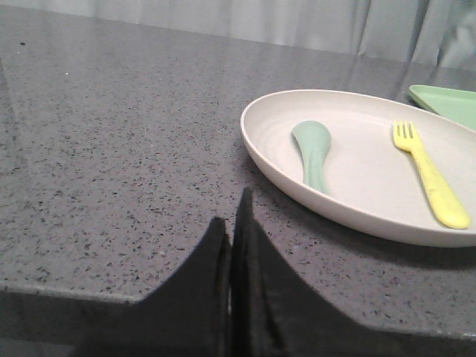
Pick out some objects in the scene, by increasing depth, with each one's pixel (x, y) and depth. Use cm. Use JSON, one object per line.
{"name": "yellow plastic fork", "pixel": [442, 198], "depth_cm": 26.5}
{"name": "white plate", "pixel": [375, 190], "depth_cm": 28.2}
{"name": "green plastic spoon", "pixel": [313, 138], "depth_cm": 32.0}
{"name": "green tray", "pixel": [459, 106], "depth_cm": 50.2}

